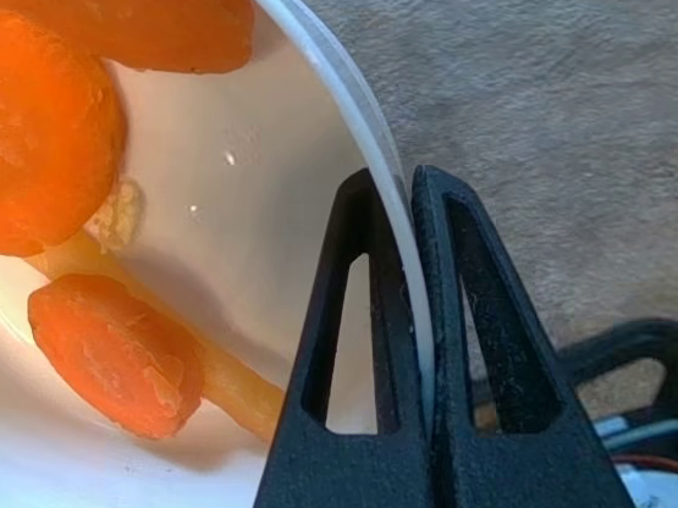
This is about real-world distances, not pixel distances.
Work out how far point 521,210 is from point 641,238. No need to be exact. Answer: Approx. 5 inches.
Can you tell how far point 376,12 is from the camera? No need to be exact. Answer: Approx. 30 inches.
Is point 641,238 more than 40 inches from where the picture was taken? (yes/no) Answer: No.
Checking: how far is point 483,72 from point 584,99? No need to be exact. Answer: Approx. 4 inches.
what is distance of point 506,123 to the camera
No need to be exact. Answer: Approx. 32 inches.
